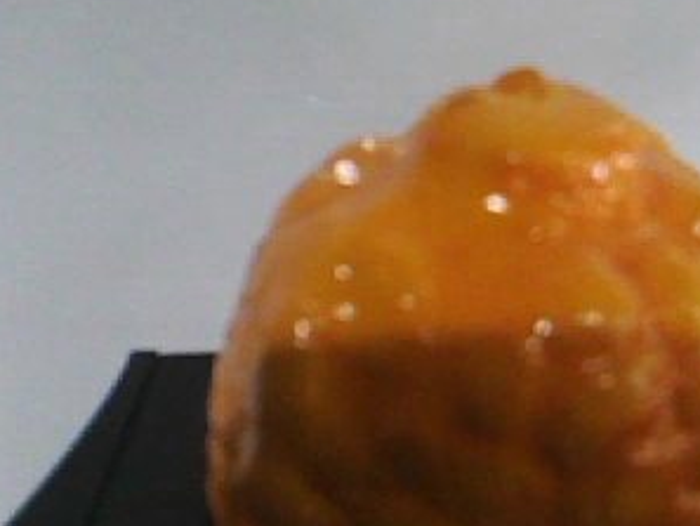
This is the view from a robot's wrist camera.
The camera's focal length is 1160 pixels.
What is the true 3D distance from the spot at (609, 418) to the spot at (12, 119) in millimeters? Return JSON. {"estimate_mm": 127}
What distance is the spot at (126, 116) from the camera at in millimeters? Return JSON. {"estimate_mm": 178}
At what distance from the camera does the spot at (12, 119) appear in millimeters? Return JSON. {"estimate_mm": 181}
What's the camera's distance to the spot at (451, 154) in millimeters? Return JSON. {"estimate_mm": 88}
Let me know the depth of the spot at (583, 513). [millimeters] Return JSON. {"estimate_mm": 80}
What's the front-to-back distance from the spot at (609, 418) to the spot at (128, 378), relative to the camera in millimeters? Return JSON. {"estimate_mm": 31}
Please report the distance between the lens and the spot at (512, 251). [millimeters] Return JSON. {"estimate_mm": 81}
